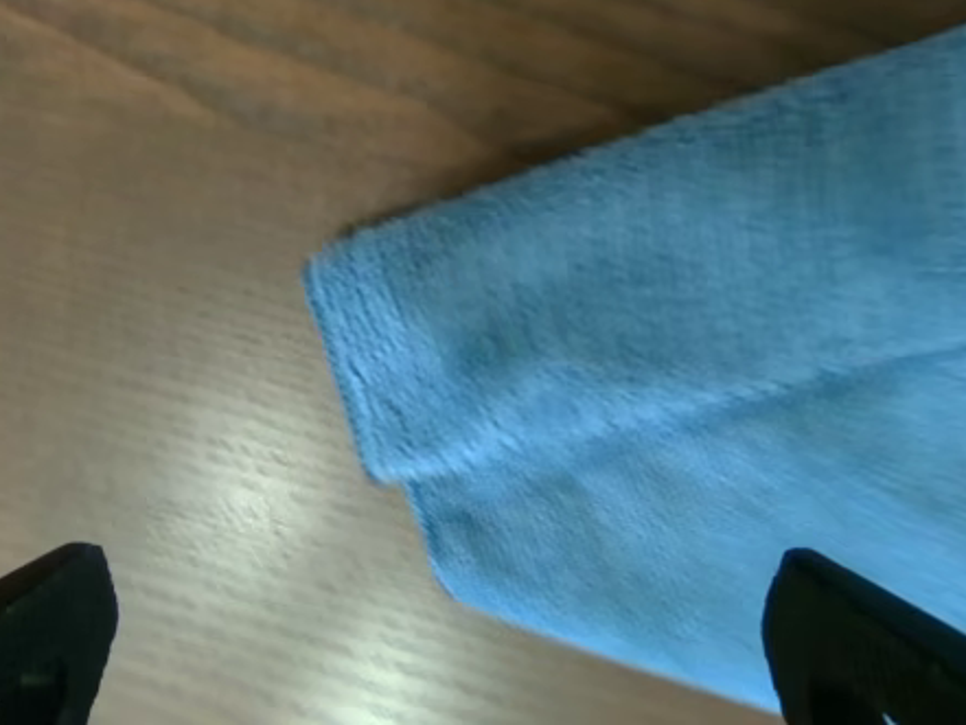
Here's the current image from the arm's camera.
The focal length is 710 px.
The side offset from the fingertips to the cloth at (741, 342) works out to 7.7 cm to the right.
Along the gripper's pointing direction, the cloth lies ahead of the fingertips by 8.7 cm.
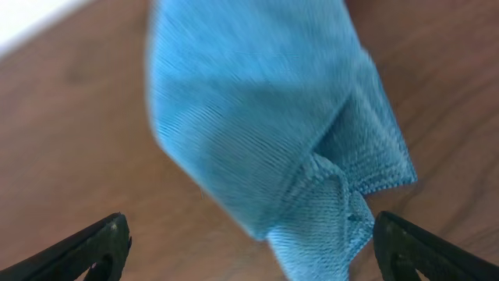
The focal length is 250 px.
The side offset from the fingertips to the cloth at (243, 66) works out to 0.3 cm to the left.
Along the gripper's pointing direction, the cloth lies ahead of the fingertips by 10.1 cm.
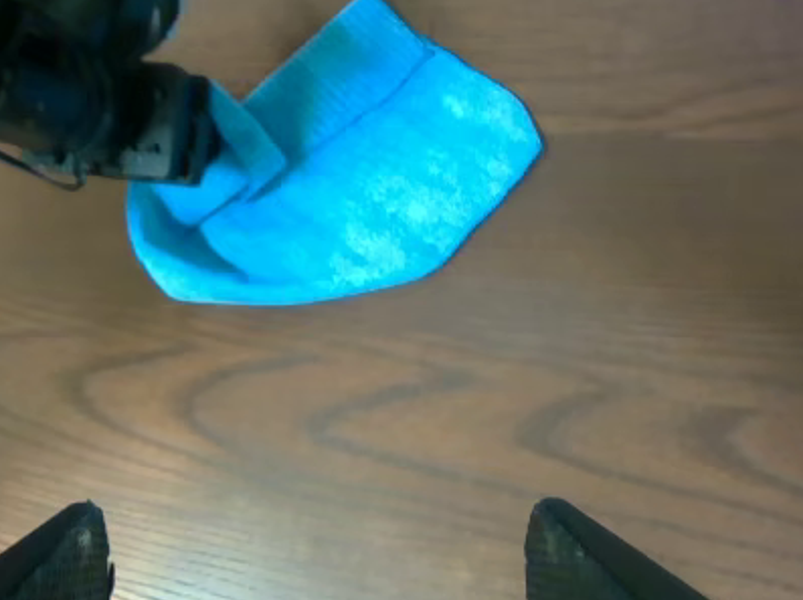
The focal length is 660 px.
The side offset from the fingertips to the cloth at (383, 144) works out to 5.2 cm to the right.
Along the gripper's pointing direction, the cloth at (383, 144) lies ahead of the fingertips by 41.6 cm.
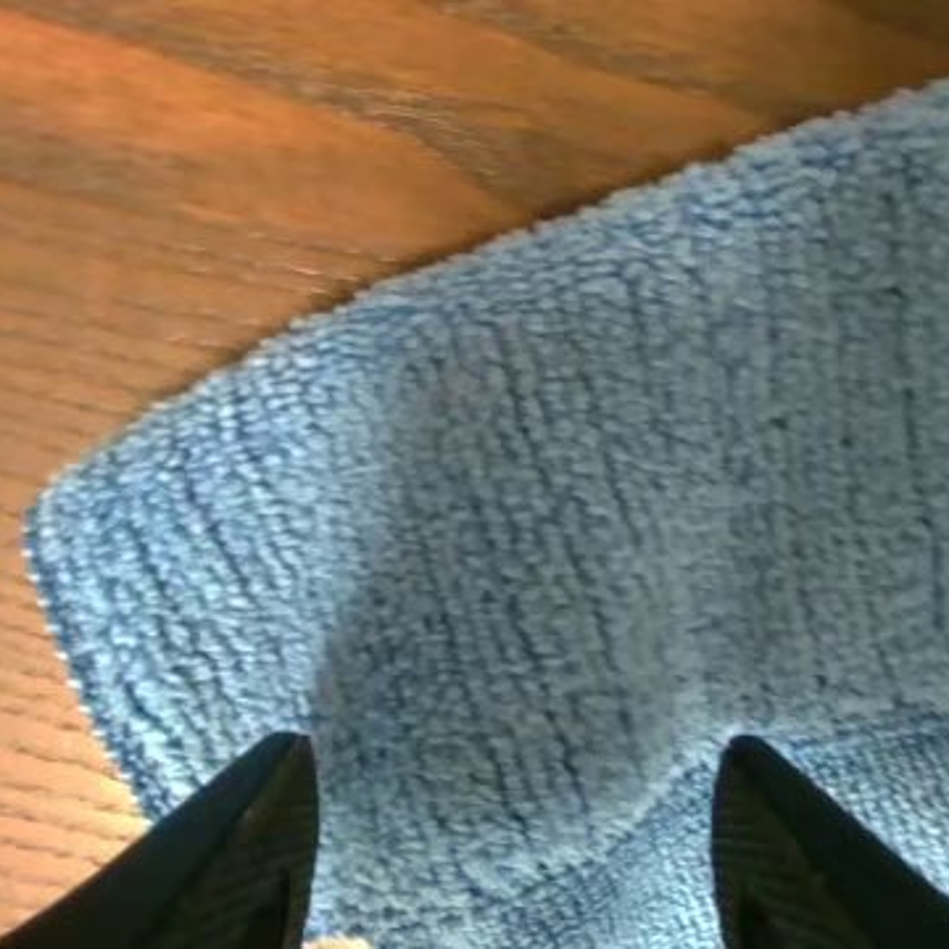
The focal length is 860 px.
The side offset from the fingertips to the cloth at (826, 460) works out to 3.8 cm to the right.
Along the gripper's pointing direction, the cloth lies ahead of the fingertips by 2.0 cm.
